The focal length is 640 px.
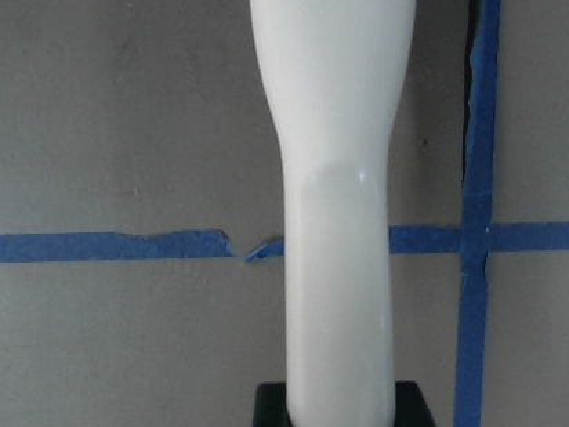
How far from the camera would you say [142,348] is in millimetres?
226

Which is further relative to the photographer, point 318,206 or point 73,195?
point 73,195

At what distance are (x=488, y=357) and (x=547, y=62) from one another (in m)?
0.102

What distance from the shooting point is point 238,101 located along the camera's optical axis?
0.204 meters

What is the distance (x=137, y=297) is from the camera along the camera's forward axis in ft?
0.725

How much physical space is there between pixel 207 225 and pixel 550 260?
0.382 feet

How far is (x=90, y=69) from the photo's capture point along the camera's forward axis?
20.2 cm

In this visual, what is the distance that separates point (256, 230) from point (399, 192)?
4.9 cm

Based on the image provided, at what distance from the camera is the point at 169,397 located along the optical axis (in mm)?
231

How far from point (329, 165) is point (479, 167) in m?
0.081

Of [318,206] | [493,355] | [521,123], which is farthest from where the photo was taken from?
[493,355]

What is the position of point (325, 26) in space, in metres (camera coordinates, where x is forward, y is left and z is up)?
(0.144, -0.009, 0.042)

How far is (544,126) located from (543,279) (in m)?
0.053

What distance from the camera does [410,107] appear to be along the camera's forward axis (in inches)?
8.03

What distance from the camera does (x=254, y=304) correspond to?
222 mm

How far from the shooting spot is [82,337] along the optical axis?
22.5 cm

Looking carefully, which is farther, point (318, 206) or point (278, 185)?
point (278, 185)

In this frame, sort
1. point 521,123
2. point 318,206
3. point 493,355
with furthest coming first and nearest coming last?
point 493,355, point 521,123, point 318,206

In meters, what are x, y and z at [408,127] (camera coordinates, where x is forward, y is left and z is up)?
(0.206, -0.040, 0.028)

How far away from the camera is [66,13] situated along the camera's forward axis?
0.647 feet

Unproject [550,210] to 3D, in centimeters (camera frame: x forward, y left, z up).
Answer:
(21.3, -8.9, 0.1)

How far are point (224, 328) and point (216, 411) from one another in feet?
0.106
